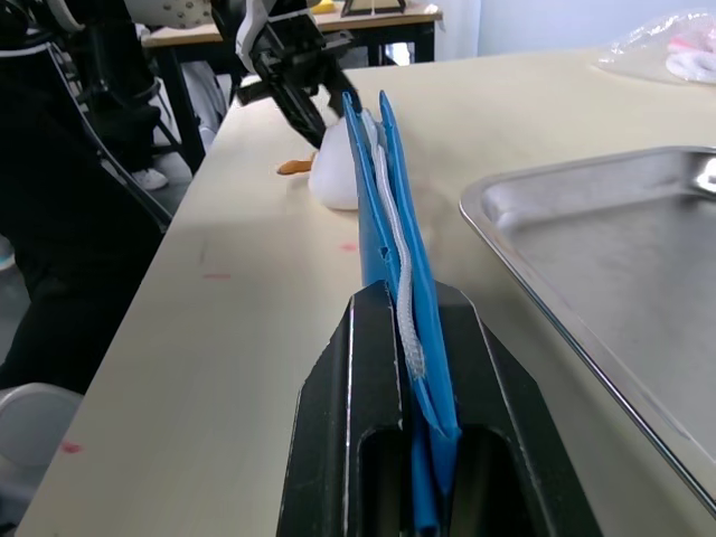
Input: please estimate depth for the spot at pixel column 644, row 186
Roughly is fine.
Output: 29 cm.
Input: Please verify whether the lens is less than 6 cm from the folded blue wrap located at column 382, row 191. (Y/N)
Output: N.
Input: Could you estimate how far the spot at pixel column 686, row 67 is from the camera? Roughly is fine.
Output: 50 cm.
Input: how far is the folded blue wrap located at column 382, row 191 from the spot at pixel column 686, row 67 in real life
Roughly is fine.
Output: 58 cm.
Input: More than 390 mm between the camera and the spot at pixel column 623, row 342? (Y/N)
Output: N.
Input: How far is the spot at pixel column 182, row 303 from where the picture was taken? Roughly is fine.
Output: 23 cm.
